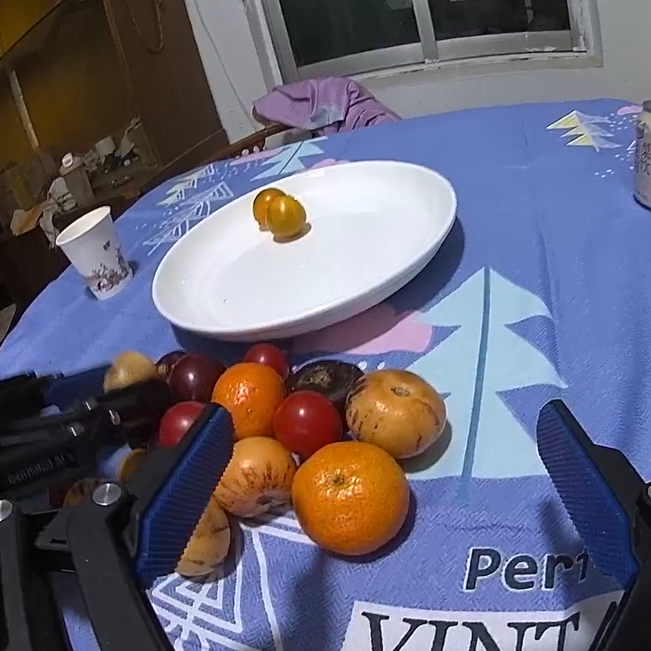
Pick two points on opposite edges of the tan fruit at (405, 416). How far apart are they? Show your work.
Actual size: about 4.4 cm
Edges: (351, 389), (441, 434)
Size in pixels = sqrt((441 - 351)^2 + (434 - 389)^2) = 101 px
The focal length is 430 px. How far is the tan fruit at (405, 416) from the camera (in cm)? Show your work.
Distance = focal length * actual size / size in pixels = 430 * 4.4 / 101 = 18.7 cm
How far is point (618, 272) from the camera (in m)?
0.26
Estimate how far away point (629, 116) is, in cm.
48.6
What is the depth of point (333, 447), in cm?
16.1
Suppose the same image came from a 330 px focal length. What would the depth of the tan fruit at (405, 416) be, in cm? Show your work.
Distance = focal length * actual size / size in pixels = 330 * 4.4 / 101 = 14.4 cm
